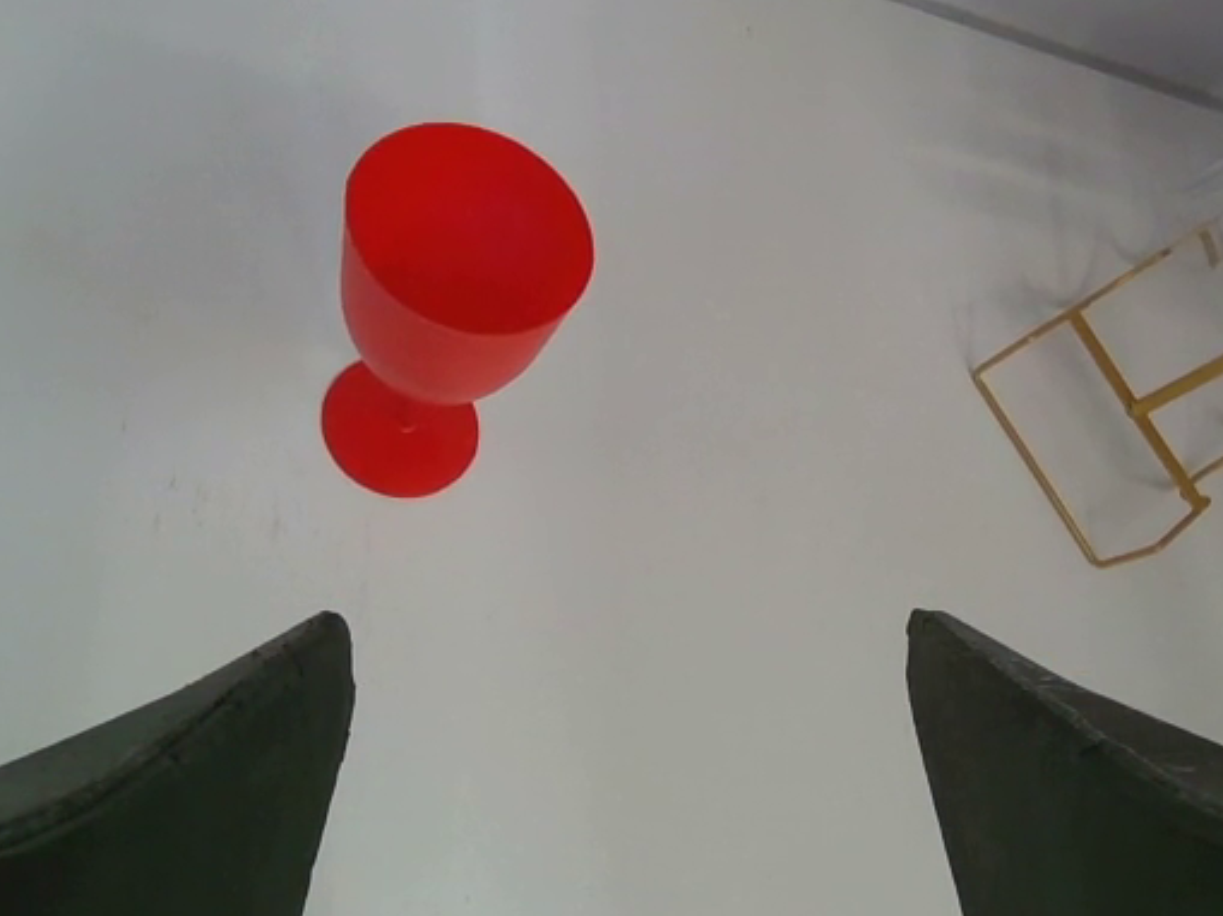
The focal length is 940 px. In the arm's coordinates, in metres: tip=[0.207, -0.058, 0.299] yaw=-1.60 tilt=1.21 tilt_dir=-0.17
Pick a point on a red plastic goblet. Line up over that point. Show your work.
Red plastic goblet: at (467, 263)
Where the gripper would land: (398, 754)
Error right in the image ~ -0.004 m
Error up in the image ~ 0.167 m
Image right, in the arm's axes = (cos(yaw), sin(yaw)) = (cos(-1.60), sin(-1.60)) = (-0.029, -1.000)
Image up, in the arm's axes = (-sin(yaw), cos(yaw)) = (1.000, -0.029)
Move = error right * image right + error up * image up = -0.004 * (-0.029, -1.000) + 0.167 * (1.000, -0.029) = (0.167, -0.001) m
Goal = tip + move = (0.207, -0.058) + (0.167, -0.001) = (0.374, -0.059) m
Distance to move = sqrt(0.167**2 + (-0.001)**2) = 0.167 m
Lined up before moving (within 0.02 m)? 0.167 >= 0.02, so no
